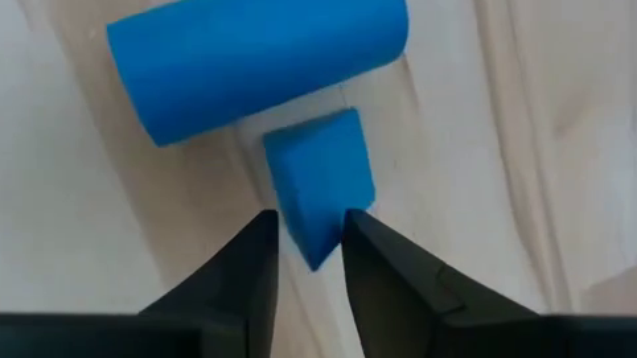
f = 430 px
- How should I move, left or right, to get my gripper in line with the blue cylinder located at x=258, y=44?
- left
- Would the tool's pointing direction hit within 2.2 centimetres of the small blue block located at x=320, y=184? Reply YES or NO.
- YES
